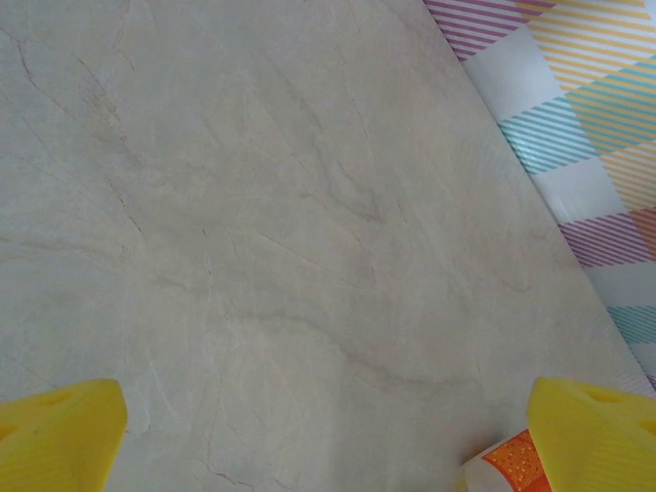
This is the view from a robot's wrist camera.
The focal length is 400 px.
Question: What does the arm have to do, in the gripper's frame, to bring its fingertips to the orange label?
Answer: right: 17.4 centimeters; down: 25.5 centimeters; forward: 17.0 centimeters

